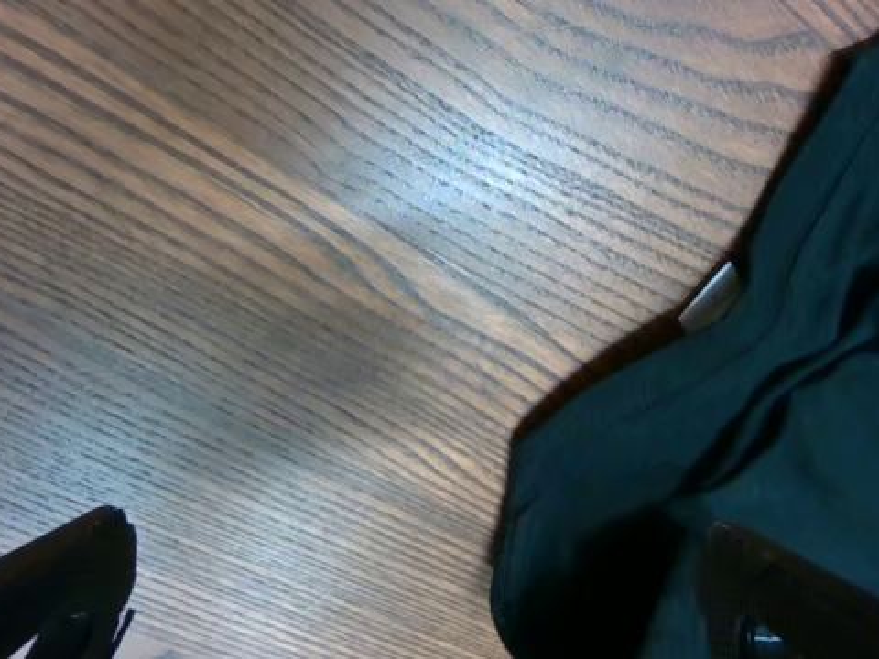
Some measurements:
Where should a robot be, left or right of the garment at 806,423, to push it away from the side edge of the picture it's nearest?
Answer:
Right.
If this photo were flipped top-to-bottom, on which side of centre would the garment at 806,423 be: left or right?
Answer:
Right.
